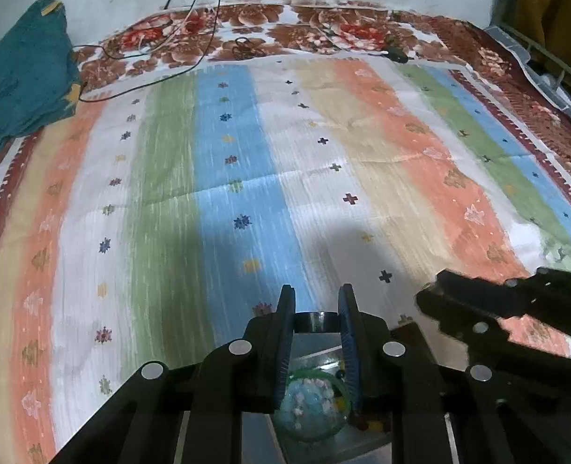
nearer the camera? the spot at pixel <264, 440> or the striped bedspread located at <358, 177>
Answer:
the spot at pixel <264, 440>
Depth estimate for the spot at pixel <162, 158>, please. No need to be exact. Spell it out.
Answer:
forty-one centimetres
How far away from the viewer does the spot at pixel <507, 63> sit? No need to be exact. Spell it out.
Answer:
seventy-one centimetres
